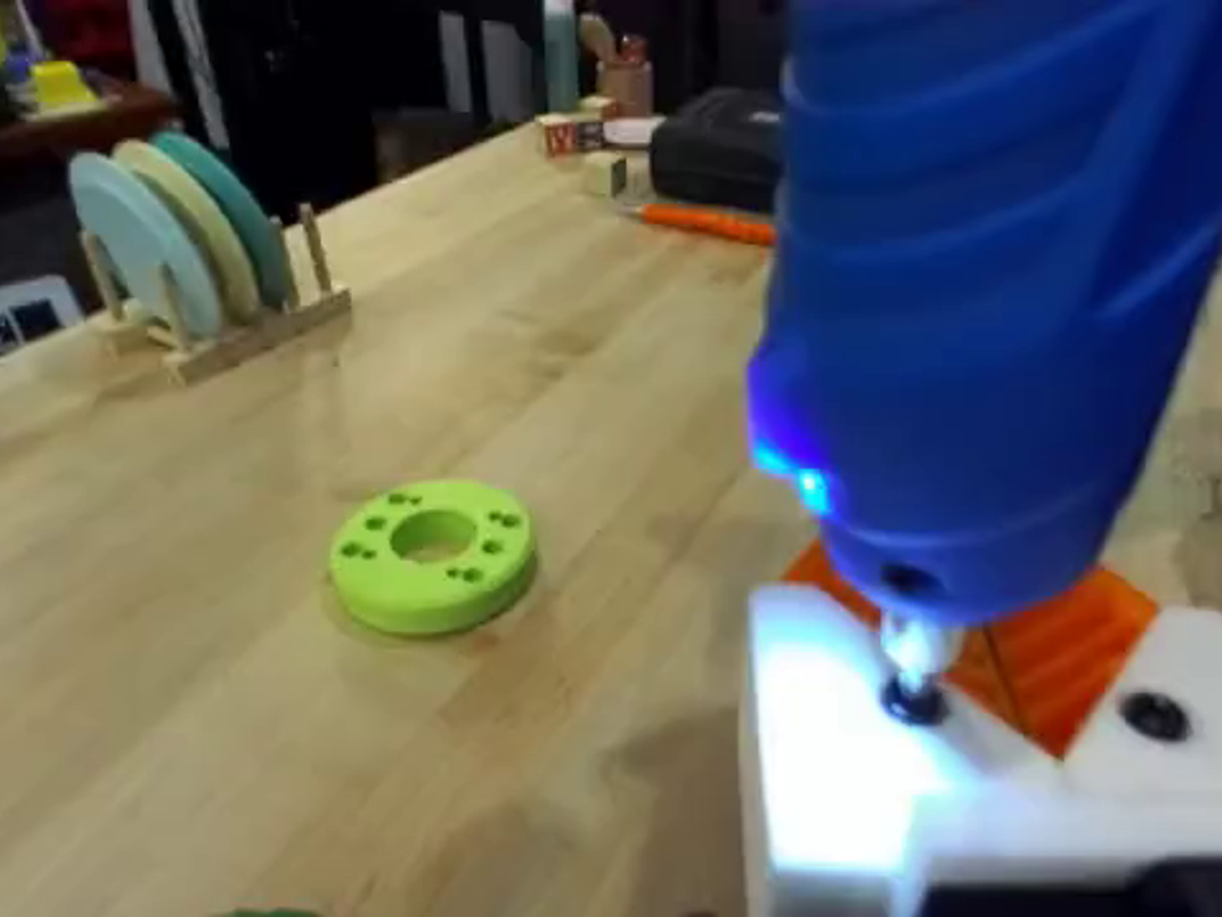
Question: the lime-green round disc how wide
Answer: 8.4 centimetres.

